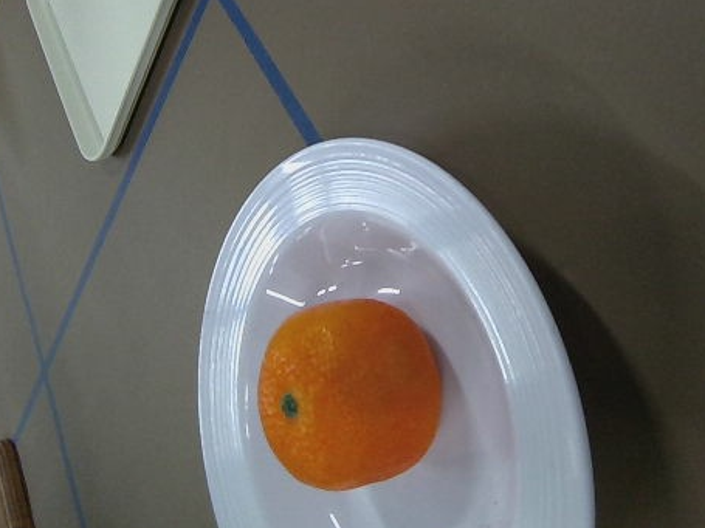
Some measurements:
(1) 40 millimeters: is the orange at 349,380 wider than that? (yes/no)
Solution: yes
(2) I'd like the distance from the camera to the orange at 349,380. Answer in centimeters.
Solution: 24.1 centimeters
